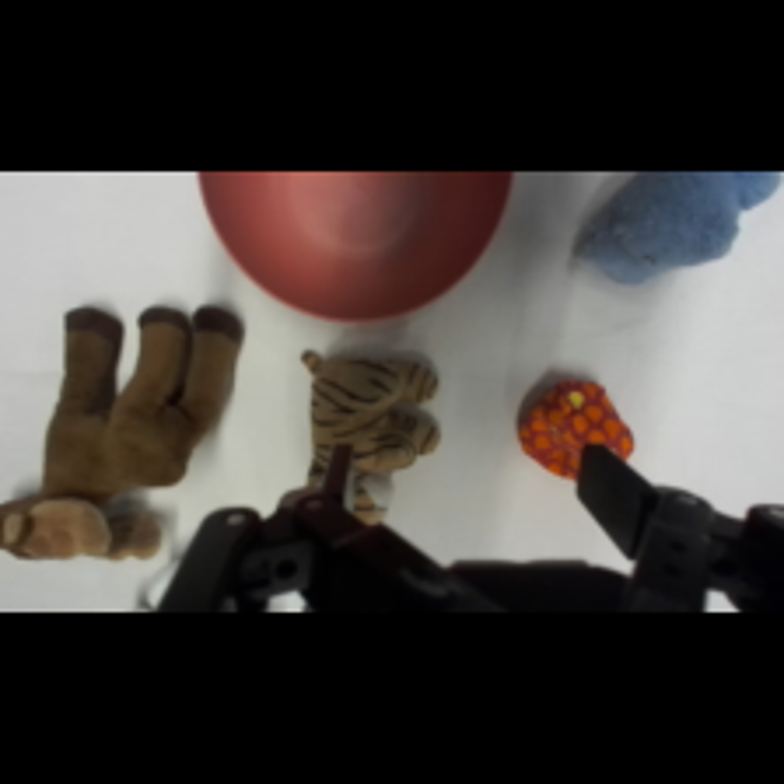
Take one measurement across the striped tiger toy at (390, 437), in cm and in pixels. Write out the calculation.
True span ≈ 9.4 cm
Edges: (312, 440), (437, 436)
Span in the image = √((437 − 312)² + (440 − 436)²) = 125 px
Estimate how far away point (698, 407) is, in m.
0.331
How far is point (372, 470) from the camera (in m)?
0.283
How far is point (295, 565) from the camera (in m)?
0.101
